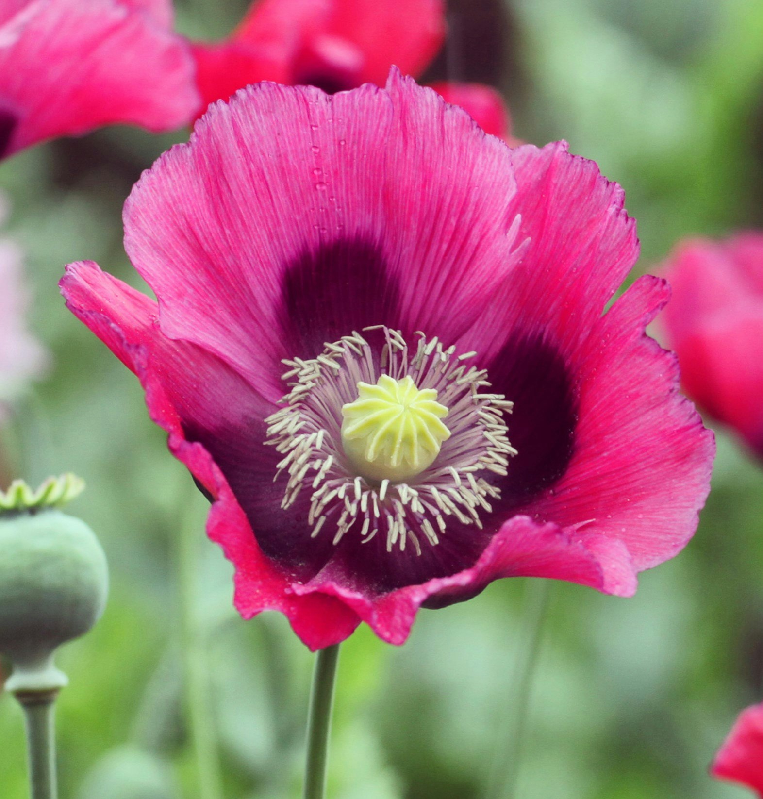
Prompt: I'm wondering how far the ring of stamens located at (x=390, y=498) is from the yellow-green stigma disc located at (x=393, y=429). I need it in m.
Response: About 0.015 m apart.

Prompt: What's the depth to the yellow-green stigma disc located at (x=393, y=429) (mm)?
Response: Depth: 285 mm.

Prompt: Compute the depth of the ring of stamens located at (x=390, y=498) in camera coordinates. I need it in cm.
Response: Approximately 29.5 cm.

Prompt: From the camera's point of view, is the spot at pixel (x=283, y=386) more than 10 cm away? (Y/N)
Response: Y

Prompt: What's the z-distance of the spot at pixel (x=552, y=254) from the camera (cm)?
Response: Looks like 27.1 cm.

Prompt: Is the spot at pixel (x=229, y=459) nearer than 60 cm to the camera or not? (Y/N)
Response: Y

